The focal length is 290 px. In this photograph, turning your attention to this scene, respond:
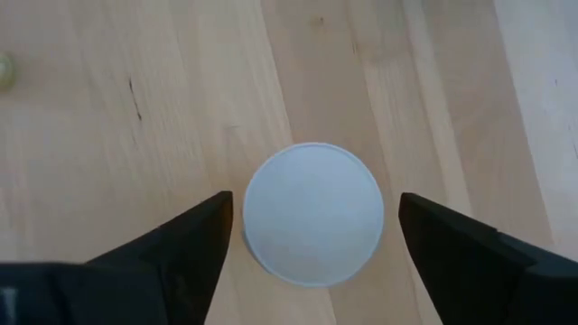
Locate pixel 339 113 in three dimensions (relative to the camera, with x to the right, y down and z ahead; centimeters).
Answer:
(2.8, -2.7, 16.0)

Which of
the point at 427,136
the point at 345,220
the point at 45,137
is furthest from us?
the point at 427,136

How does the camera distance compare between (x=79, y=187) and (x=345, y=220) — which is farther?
(x=79, y=187)

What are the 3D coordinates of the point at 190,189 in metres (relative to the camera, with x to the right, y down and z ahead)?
(-0.049, 0.013, 0.145)

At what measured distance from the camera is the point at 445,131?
0.170 metres

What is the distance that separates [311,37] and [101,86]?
0.110 meters

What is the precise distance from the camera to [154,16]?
0.148 meters

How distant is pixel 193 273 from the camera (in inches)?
3.16

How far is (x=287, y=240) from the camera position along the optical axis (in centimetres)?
8.5

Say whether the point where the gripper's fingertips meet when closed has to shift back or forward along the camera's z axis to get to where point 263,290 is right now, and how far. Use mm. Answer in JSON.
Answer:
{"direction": "forward", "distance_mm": 38}

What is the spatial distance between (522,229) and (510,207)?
0.050 ft

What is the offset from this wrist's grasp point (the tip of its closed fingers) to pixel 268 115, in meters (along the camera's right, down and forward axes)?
(-0.021, -0.043, 0.045)

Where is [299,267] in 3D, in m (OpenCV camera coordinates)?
(0.003, 0.031, 0.085)

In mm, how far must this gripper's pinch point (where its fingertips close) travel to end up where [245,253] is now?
57

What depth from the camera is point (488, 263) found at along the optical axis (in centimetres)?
6.6

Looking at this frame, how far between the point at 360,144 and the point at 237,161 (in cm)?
6.8

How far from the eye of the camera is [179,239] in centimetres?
7.3

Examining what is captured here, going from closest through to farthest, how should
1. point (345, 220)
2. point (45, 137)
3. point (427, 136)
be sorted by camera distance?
point (345, 220)
point (45, 137)
point (427, 136)

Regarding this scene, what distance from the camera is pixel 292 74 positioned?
158 millimetres

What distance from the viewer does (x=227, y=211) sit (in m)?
0.111

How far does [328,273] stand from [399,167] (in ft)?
0.320

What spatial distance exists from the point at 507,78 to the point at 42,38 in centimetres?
25.6

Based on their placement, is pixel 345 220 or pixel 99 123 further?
pixel 99 123

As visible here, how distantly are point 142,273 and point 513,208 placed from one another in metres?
0.200

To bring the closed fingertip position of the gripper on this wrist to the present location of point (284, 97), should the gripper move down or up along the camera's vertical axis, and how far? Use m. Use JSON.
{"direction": "up", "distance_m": 0.053}

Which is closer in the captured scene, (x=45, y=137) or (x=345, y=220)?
(x=345, y=220)

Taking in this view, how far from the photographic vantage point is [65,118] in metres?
0.138
